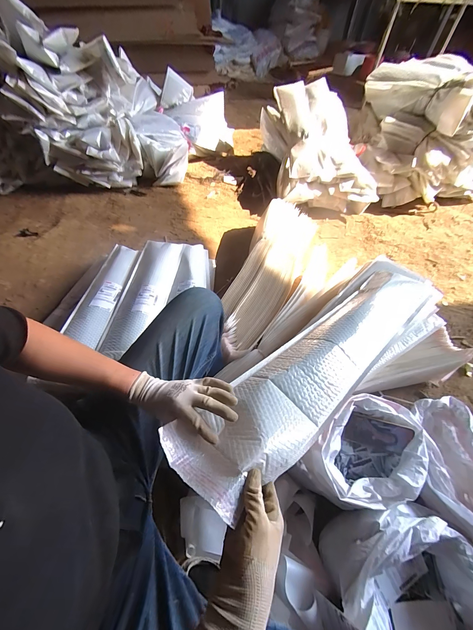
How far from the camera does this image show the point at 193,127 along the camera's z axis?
155.3 centimetres

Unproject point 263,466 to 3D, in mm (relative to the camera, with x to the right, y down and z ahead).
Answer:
(36, 200, 333)

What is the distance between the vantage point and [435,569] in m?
0.571

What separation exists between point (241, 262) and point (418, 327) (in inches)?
30.00

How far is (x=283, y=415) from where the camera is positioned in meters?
0.390

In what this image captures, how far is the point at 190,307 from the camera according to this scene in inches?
20.84

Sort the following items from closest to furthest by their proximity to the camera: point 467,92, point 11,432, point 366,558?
point 11,432, point 366,558, point 467,92

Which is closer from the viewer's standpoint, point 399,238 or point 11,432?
point 11,432

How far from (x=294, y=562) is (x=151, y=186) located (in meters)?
1.706

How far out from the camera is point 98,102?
4.160 ft

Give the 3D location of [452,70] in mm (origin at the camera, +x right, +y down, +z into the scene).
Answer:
(971, -1098, 1167)

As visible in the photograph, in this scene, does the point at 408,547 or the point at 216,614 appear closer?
the point at 216,614

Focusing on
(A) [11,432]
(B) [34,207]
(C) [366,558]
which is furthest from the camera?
(B) [34,207]

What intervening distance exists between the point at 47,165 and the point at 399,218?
1883mm

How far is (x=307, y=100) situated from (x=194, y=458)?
1819mm

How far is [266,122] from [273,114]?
0.090 metres

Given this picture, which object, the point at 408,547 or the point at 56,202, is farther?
the point at 56,202

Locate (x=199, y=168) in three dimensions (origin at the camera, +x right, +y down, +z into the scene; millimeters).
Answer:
(-232, -928, 1631)

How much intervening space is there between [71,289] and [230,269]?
2.240ft

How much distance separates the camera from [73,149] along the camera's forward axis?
4.136ft

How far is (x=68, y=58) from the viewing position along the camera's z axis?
1.140m

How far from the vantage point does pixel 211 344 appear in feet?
1.857

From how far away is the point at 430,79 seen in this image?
3.865 ft
